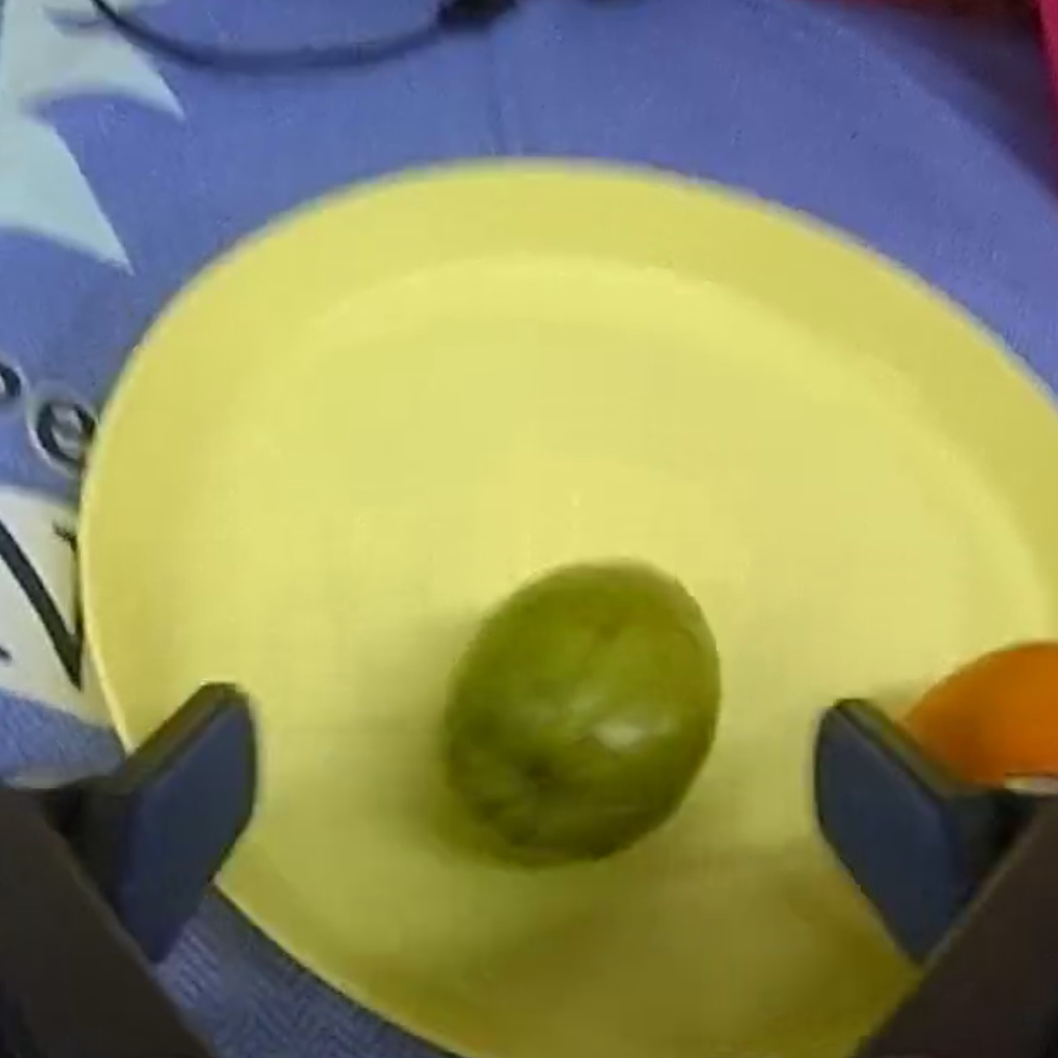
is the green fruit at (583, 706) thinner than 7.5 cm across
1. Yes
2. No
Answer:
1
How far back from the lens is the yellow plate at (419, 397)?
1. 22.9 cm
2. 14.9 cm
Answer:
1
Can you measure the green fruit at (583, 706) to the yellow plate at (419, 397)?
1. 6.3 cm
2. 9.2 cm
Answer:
2
